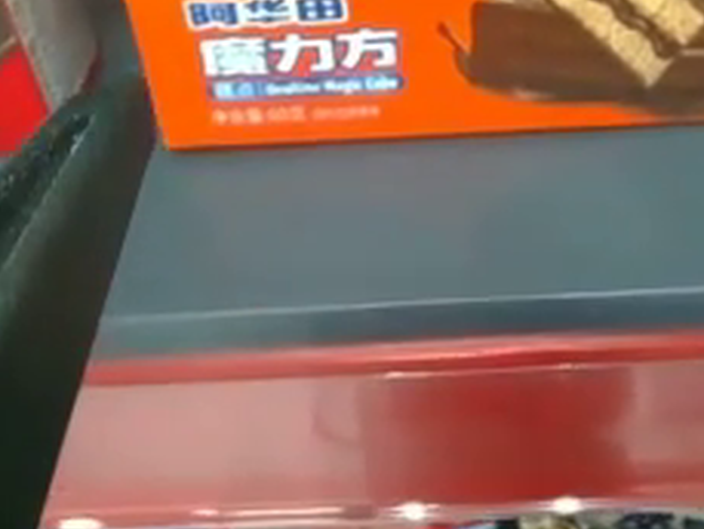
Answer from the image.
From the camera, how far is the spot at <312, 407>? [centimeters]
About 21.9 cm.

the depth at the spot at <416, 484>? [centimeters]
About 22.4 cm.

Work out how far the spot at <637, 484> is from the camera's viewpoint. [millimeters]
About 219 mm.

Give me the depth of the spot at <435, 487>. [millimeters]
About 224 mm.

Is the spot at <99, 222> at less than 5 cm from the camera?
No.

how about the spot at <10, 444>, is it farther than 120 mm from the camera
No.

